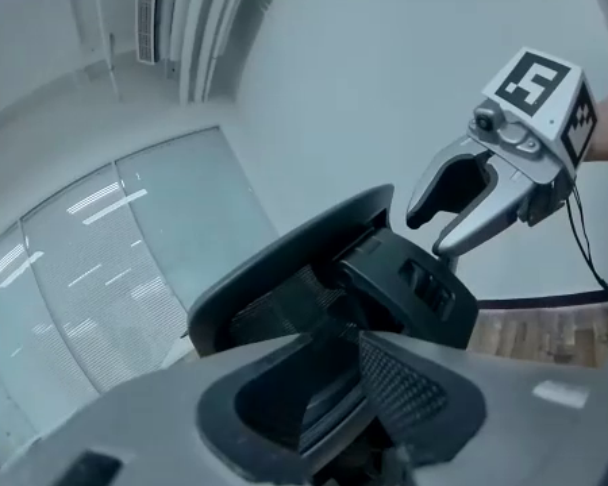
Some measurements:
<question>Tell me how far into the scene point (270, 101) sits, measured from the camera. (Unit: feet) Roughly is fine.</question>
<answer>5 ft</answer>
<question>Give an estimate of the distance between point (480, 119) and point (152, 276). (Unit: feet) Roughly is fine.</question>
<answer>7 ft</answer>
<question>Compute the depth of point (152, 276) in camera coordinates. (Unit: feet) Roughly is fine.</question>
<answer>5 ft</answer>
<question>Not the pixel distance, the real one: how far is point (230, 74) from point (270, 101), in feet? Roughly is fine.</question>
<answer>3 ft</answer>
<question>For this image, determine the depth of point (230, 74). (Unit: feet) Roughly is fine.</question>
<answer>6 ft</answer>
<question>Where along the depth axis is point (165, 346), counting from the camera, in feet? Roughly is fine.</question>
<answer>5 ft</answer>
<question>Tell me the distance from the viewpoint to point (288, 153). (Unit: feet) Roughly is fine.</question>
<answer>6 ft</answer>
